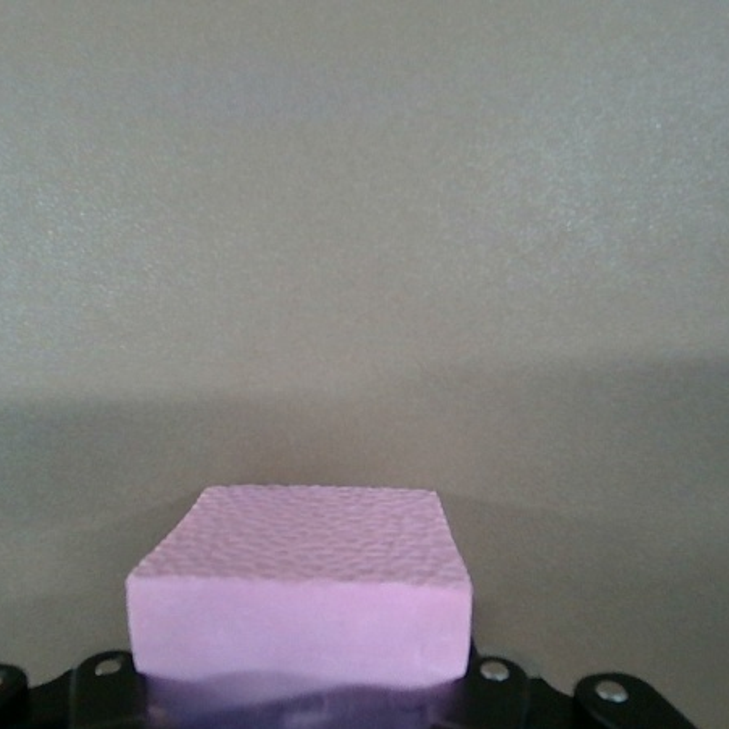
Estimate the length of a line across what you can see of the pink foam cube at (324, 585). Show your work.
Physical size ~ 5.8 cm
Edges: (126, 579), (472, 591)
Apparent size = sqrt((472 - 126)**2 + (591 - 579)**2) = 346 px
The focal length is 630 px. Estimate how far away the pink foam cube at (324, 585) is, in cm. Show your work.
Distance = focal length * physical size / apparent size = 630 * 5.8 / 346 = 10.6 cm
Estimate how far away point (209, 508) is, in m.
0.141
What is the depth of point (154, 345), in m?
0.158
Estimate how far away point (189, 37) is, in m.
0.149
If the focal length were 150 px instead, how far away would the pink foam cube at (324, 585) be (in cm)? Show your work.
Distance = focal length * physical size / apparent size = 150 * 5.8 / 346 = 2.5 cm
